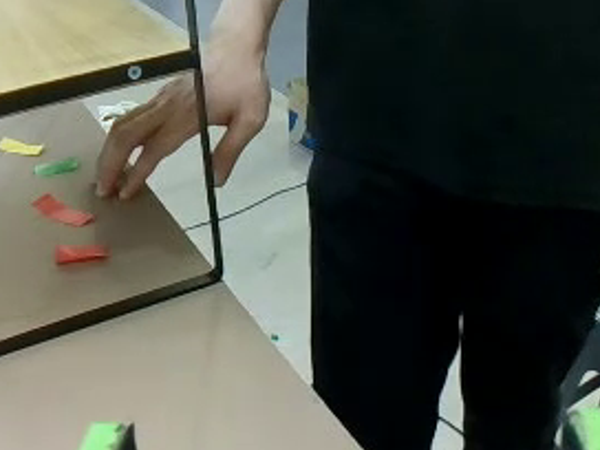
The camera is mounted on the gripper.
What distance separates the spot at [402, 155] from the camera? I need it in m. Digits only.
0.666

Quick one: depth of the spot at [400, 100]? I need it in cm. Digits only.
64.3

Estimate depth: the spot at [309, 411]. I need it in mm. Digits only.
424

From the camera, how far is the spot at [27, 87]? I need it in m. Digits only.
0.403

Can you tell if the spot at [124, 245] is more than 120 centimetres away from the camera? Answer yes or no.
no

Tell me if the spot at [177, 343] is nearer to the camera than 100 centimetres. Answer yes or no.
yes

